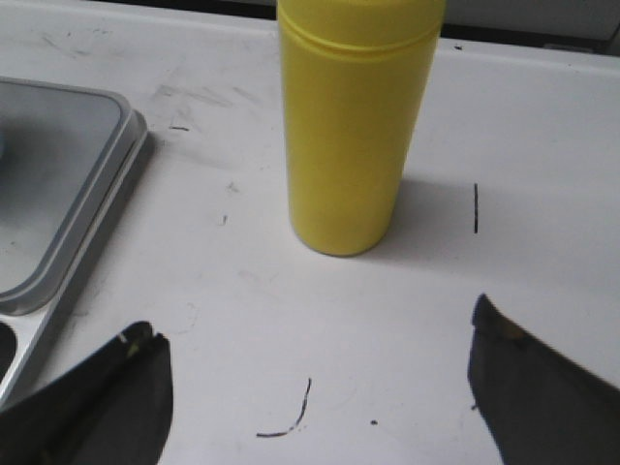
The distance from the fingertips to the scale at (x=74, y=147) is 0.229 metres.
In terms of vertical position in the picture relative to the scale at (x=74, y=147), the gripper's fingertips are further down.
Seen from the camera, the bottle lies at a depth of 0.165 metres.
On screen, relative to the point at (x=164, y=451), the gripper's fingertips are higher.
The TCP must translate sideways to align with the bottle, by 0.013 metres right.
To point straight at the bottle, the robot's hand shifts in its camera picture up.
